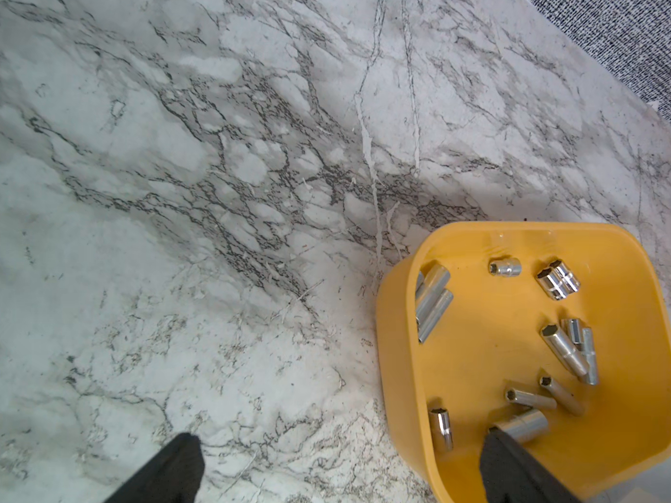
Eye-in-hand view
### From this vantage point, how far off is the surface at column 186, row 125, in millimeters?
Approximately 210 mm.

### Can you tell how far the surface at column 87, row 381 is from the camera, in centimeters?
Close to 16.6 cm.

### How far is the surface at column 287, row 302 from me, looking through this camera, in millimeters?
The camera is 213 mm from the surface at column 287, row 302.

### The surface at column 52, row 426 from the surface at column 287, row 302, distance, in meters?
The distance is about 0.132 m.

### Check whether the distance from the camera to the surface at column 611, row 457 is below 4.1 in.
no

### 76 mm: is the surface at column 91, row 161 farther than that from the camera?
yes

